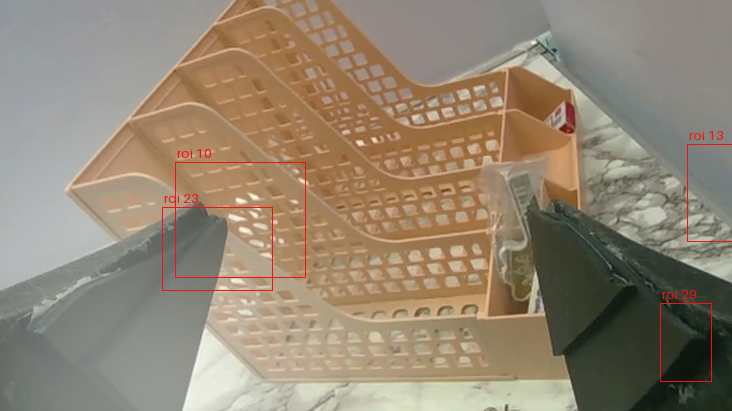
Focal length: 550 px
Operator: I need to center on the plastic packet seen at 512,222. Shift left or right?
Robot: Right, I think.
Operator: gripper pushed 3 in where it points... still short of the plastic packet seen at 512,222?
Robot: yes
